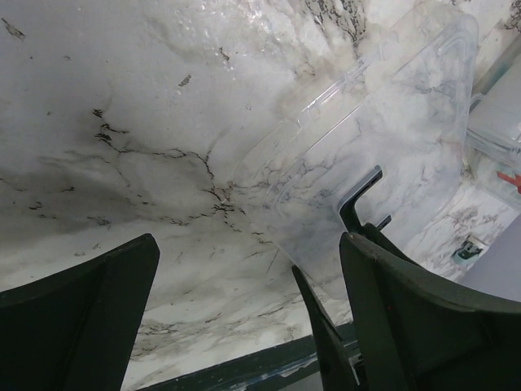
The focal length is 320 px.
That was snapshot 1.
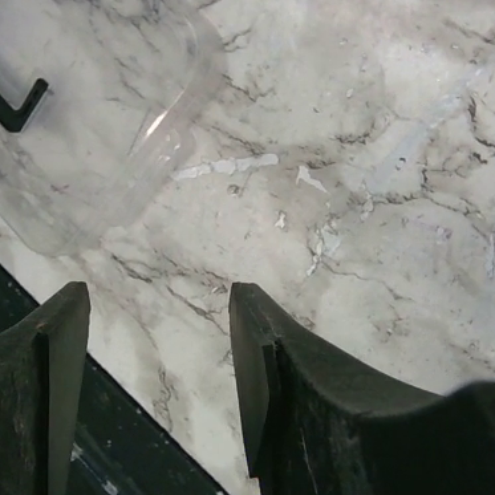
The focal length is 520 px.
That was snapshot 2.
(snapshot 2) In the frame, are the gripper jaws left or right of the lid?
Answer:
Right.
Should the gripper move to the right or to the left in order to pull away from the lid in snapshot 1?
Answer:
Left.
